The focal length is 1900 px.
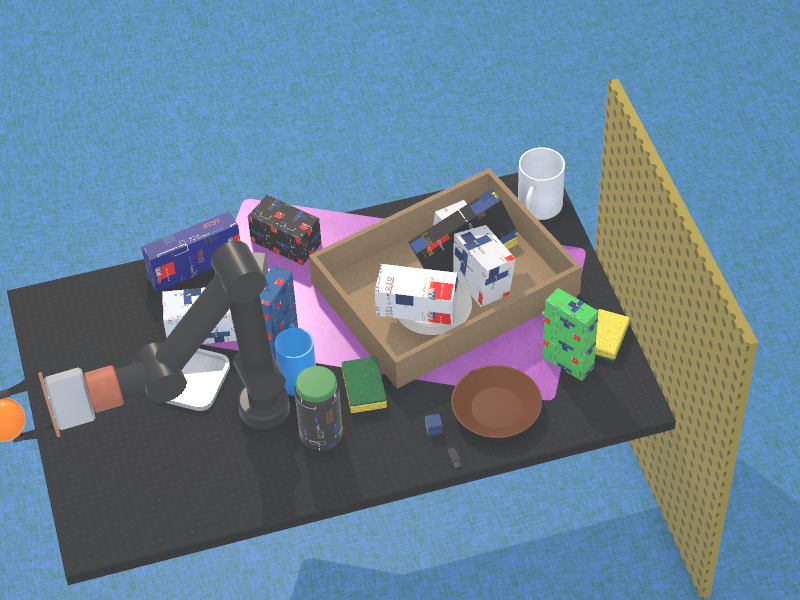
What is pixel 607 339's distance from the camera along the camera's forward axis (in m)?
3.41

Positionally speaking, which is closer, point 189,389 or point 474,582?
point 189,389

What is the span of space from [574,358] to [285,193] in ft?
4.60

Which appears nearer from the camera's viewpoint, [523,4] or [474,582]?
[474,582]

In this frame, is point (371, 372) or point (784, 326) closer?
point (371, 372)

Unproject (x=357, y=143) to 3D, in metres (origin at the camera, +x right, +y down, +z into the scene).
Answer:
(-0.105, -0.385, 4.671)

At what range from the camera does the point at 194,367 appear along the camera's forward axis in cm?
341.9

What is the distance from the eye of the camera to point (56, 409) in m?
3.07

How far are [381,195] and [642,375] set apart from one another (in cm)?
132.3

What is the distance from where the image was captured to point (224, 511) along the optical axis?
10.569ft

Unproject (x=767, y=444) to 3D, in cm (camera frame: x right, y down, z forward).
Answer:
(78.6, 30.9, 405.8)

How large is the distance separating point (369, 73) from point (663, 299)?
1483mm

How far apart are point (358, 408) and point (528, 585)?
72.6 cm

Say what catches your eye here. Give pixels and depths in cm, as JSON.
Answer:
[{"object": "mug", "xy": [541, 182], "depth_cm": 355.1}]

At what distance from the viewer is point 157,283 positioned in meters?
3.52

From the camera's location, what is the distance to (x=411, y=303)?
3375 millimetres

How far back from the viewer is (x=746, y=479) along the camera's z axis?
4002mm

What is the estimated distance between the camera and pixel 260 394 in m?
3.26
